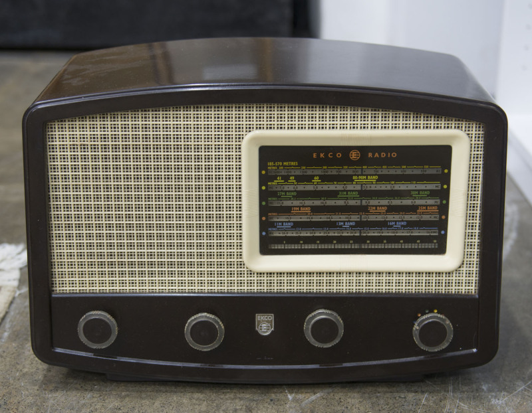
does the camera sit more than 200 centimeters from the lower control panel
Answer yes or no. No.
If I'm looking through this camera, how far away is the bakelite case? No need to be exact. 99 centimeters.
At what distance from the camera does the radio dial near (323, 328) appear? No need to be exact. 98 centimeters.
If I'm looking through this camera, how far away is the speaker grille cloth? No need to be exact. 97 centimeters.
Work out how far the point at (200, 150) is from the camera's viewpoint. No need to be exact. 96 centimeters.
